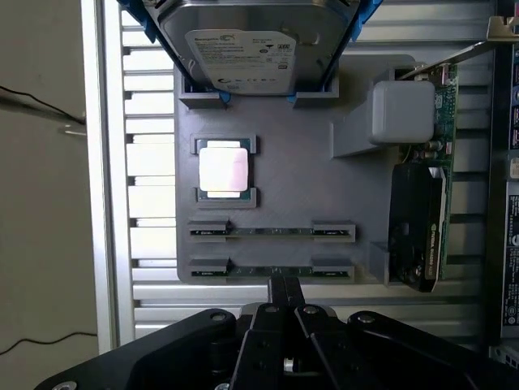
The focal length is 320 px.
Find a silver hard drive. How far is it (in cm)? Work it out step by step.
Position in the image: (243, 49)
Endpoints: (169, 47), (343, 47)
Size in the image = 343 − 169 = 174 px
True size ≈ 10.1 cm
Depth = focal length × true size ÷ size in the image = 320 × 10.1 ÷ 174 = 18.6 cm
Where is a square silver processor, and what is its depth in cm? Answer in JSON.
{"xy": [223, 170], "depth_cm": 27.8}
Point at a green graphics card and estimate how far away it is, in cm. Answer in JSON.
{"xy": [421, 236], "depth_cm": 22.6}
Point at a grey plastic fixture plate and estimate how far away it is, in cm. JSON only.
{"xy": [284, 175], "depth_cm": 29.1}
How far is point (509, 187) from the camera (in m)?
0.279
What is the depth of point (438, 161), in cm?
22.0
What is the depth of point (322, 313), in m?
0.109
